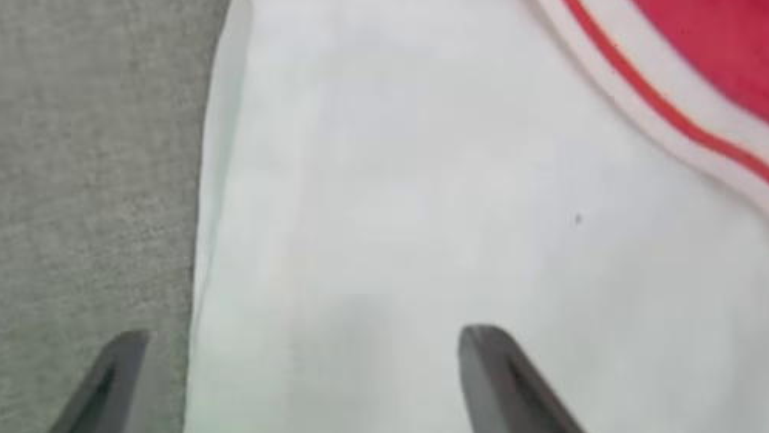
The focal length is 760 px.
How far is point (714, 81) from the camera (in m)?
0.144
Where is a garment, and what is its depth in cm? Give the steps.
Pixel: (437, 192)
Edges: (197, 237), (735, 195)
Size in the image = sqrt((735 - 197)^2 + (237 - 195)^2) = 540 px
Physical size ≈ 10.2 cm
Depth = focal length * physical size / size in the image = 760 * 10.2 / 540 = 14.4 cm
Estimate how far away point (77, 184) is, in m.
0.136
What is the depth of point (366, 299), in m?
0.134
